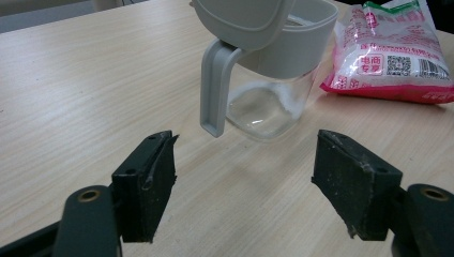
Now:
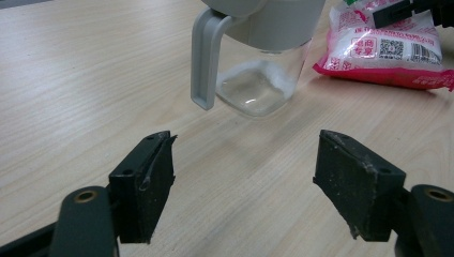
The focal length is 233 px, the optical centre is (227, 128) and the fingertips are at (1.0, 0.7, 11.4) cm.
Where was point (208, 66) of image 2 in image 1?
[218, 96]
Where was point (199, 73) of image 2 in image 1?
[209, 102]
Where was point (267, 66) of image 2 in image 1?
[275, 92]
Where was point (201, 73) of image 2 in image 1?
[211, 102]
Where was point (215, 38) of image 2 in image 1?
[226, 70]
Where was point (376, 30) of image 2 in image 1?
[382, 47]
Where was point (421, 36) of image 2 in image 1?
[427, 52]
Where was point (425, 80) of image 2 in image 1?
[435, 95]
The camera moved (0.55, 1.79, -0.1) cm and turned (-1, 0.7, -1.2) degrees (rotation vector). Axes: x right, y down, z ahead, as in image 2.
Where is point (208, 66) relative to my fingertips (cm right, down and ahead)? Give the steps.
In image 1: (218, 96)
Lens distortion: small
With the camera's turn undone = (218, 96) rotated by (1, -0.7, 1.2) degrees = (216, 92)
Shift in y = 92 - 66 = 26 px
Pixels from centre = 92 - 128 = -36 px
Depth = (focal length * move down - pixels from centre * move ahead) / shift = (233 * 1.79 - (-36) * (-0.1)) / 26 = (417.07 - 3.6) / 26 = 413.47 / 26 = 15.9 cm
Right of the camera = (x - centre x) * depth / focal length = (208 - 227) * 15.9 / 233 = -1.3 cm
Down from the camera = (y - centre y) * depth / focal length = (66 - 128) * 15.9 / 233 = -4.2 cm
Offset = (right, down, depth) - fingertips = (-1.3, -4.2, 15.9) - (1.0, 0.7, 11.4) = (-2.3, -4.9, 4.5) cm
Between the fingers? no
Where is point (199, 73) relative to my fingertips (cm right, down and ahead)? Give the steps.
In image 1: (209, 102)
Lens distortion: small
With the camera's turn undone = (209, 102) rotated by (1, -0.7, 1.2) degrees = (207, 97)
Shift in y = 97 - 73 = 24 px
Pixels from centre = 97 - 128 = -31 px
Depth = (focal length * move down - pixels from centre * move ahead) / shift = (233 * 1.79 - (-31) * (-0.1)) / 24 = (417.07 - 3.1) / 24 = 413.97 / 24 = 17.2 cm
Right of the camera = (x - centre x) * depth / focal length = (199 - 227) * 17.2 / 233 = -2.1 cm
Down from the camera = (y - centre y) * depth / focal length = (73 - 128) * 17.2 / 233 = -4.1 cm
Offset = (right, down, depth) - fingertips = (-2.1, -4.1, 17.2) - (1.0, 0.7, 11.4) = (-3.1, -4.8, 5.8) cm
Between the fingers? no
